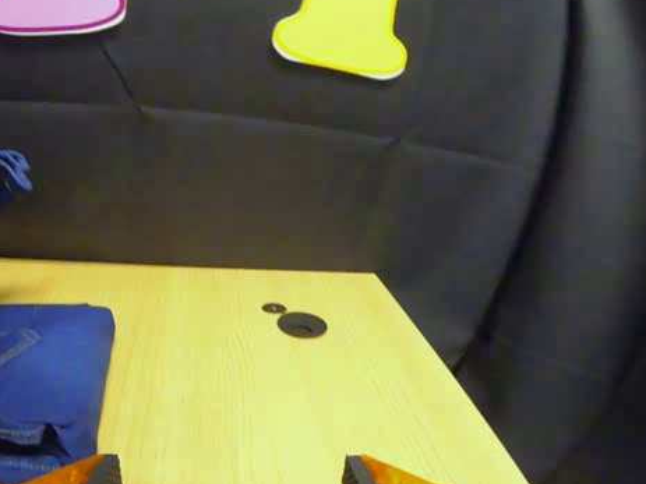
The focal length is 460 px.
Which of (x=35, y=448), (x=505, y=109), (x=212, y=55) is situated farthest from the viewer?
(x=505, y=109)

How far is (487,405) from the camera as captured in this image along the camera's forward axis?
67.1 centimetres

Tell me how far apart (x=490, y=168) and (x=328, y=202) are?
0.758ft

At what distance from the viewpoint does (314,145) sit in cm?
49.2

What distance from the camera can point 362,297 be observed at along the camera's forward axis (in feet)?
1.818

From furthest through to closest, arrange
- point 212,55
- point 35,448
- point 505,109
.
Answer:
1. point 505,109
2. point 212,55
3. point 35,448

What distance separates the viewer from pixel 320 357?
42.1 centimetres

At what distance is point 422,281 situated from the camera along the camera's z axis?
0.648 meters

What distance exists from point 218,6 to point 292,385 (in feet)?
1.367

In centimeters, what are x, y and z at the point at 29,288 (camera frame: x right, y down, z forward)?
(-33.6, 5.8, 43.4)

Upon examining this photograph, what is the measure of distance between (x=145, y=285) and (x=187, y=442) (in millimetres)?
263

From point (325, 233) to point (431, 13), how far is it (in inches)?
13.24

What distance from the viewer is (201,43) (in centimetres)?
39.8

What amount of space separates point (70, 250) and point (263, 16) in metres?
0.389

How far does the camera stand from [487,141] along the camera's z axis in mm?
548

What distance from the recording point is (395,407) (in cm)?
36.4

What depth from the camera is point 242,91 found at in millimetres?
436

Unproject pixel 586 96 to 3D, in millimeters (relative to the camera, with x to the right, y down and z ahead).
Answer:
(392, -236, 534)

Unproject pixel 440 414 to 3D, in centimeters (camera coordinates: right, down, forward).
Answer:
(11.1, 16.8, 36.1)

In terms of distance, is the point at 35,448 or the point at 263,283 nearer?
the point at 35,448

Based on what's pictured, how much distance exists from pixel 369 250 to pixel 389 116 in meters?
0.203

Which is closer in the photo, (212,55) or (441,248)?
(212,55)
